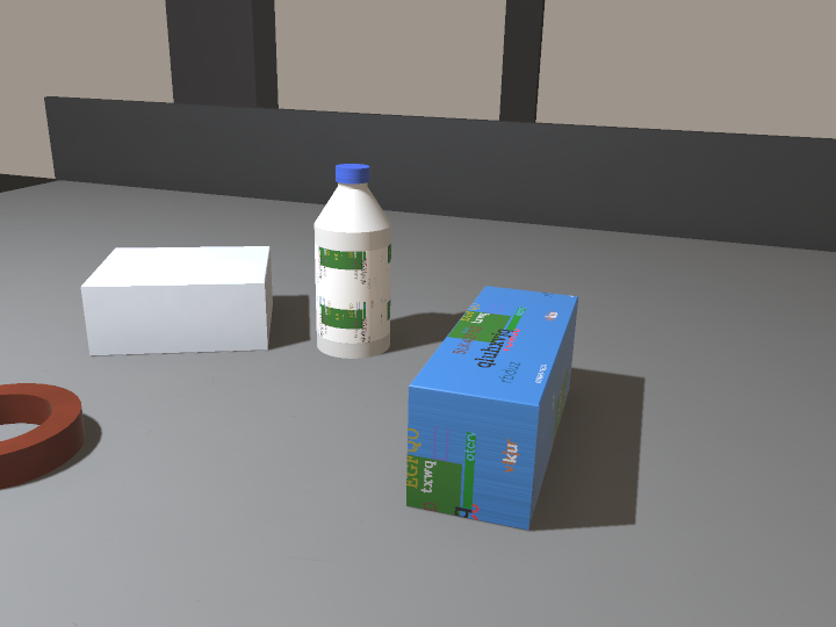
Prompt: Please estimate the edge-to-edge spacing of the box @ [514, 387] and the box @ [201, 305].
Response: 20 centimeters

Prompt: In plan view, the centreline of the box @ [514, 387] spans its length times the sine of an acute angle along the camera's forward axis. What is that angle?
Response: 73 degrees

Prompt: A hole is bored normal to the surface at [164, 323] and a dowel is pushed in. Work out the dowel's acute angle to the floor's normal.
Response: 90 degrees

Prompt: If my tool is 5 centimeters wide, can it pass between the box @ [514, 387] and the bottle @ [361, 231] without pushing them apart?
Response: Yes

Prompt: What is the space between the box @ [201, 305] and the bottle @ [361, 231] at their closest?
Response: 5 centimeters

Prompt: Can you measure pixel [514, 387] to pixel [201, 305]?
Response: 35 centimeters

